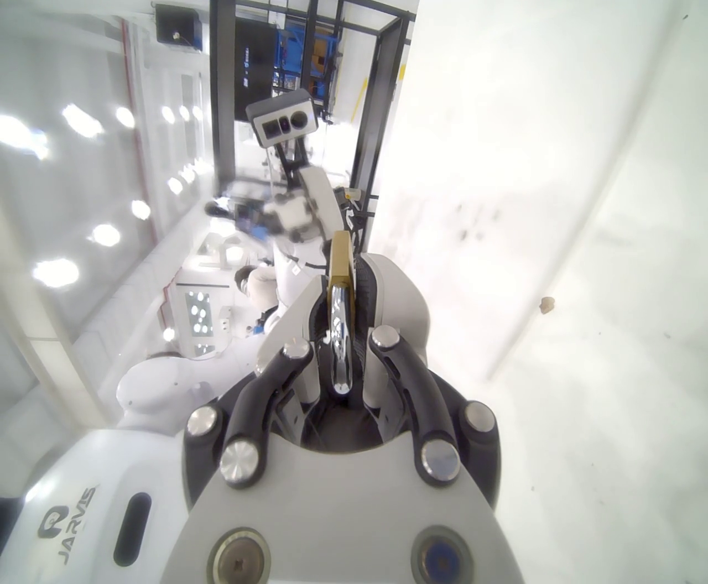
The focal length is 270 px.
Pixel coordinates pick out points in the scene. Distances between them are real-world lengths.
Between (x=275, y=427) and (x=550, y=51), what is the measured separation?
310 mm

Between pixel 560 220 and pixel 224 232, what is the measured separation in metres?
5.748

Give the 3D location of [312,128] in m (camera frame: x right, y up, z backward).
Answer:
(-0.035, 0.165, -0.277)

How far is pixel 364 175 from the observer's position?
1260mm

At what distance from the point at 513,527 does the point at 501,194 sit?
29.3cm

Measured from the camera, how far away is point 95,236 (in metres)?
3.622

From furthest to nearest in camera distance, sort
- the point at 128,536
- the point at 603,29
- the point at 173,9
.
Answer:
the point at 173,9 > the point at 128,536 > the point at 603,29

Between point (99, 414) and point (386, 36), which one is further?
point (99, 414)

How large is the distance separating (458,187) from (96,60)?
5.289m

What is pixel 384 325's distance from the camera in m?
0.092

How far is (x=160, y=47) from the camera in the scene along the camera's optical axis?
350.0cm

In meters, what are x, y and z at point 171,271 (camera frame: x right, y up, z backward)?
(-3.167, 0.223, -4.774)

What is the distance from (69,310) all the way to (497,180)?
195.70 inches

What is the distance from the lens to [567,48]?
0.176 m

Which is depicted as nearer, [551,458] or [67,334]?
[551,458]

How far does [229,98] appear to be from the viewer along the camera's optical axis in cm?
97.1

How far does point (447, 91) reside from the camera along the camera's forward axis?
0.327 metres

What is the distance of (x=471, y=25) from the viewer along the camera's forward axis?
0.279 metres

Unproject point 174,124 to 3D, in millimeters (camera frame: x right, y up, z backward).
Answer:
(-2975, 2772, -4464)

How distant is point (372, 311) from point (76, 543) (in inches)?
14.98

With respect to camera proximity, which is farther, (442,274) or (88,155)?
(88,155)

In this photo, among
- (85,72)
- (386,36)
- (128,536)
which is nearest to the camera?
(128,536)

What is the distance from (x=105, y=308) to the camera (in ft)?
12.491
